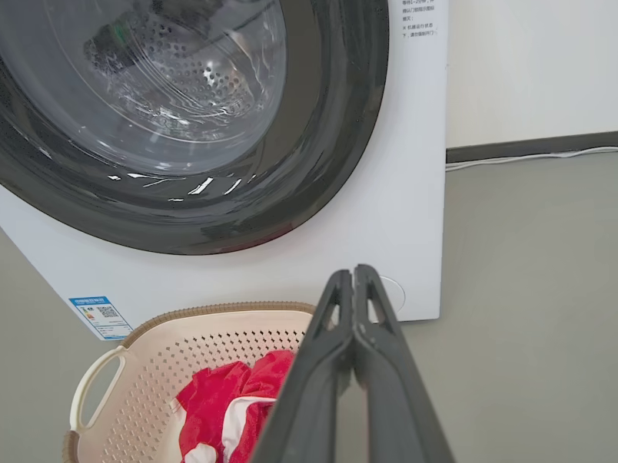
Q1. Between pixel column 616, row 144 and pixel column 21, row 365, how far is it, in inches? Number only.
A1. 53.8

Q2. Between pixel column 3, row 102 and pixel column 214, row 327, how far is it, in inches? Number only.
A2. 14.7

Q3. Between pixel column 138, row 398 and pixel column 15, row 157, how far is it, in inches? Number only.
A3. 13.4

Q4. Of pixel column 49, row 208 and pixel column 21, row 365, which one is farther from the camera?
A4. pixel column 21, row 365

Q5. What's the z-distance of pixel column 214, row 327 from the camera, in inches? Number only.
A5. 22.2

